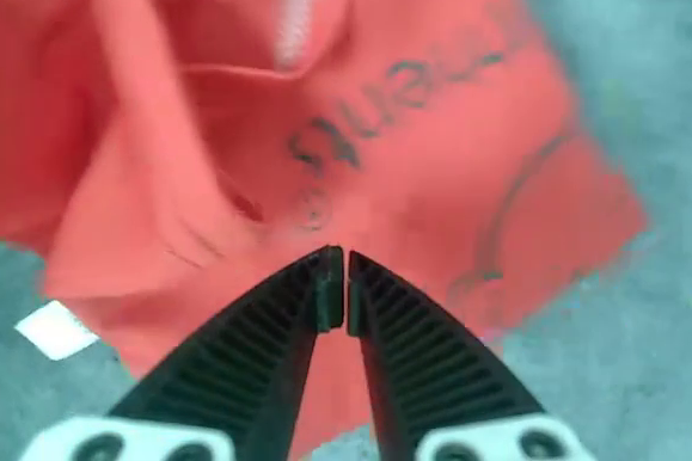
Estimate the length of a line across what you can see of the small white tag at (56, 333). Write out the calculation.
Physical size ≈ 2.0 cm
Edge pixels: (33, 312), (77, 352)
Size in pixels = sqrt((77 - 33)^2 + (352 - 312)^2) = 59 px
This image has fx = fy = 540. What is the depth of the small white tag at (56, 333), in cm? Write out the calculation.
Depth = focal length * physical size / size in pixels = 540 * 2.0 / 59 = 18.3 cm
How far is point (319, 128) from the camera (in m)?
0.16
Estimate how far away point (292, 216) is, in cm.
16.3
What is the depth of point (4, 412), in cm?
19.2
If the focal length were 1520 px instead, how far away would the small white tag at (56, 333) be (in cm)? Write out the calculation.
Depth = focal length * physical size / size in pixels = 1520 * 2.0 / 59 = 51.5 cm
